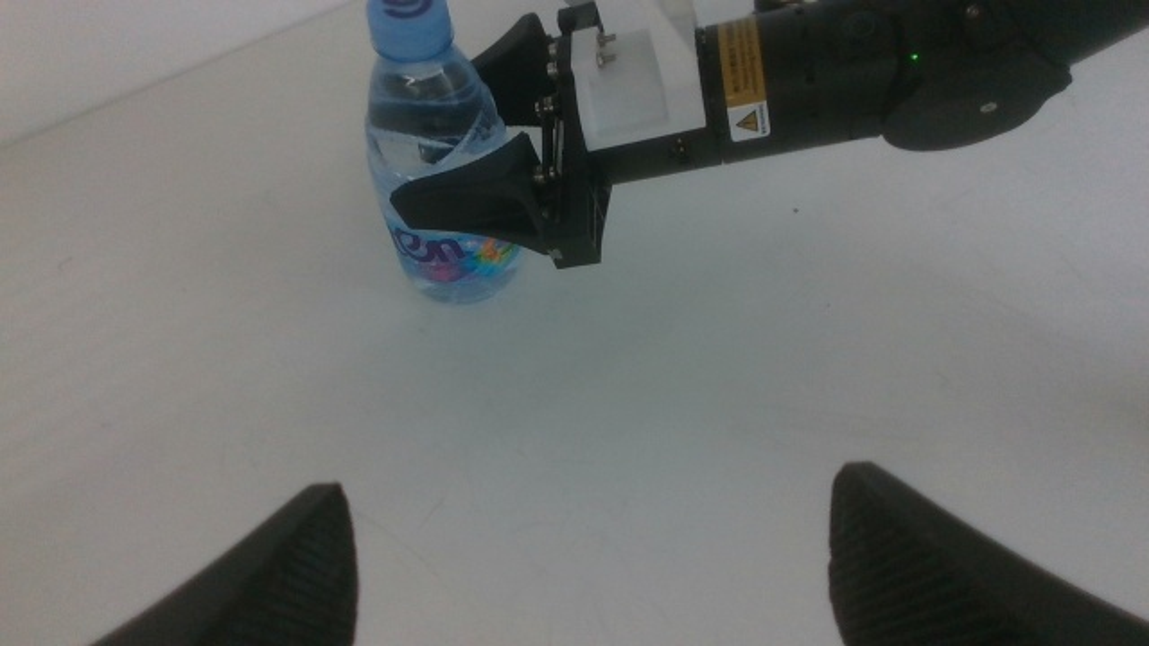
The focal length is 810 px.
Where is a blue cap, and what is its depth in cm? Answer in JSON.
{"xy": [413, 34], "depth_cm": 29.9}
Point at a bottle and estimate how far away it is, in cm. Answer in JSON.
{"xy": [437, 126], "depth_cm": 32.5}
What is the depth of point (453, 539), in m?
0.36
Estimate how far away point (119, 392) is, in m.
0.41
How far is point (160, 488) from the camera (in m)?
0.38
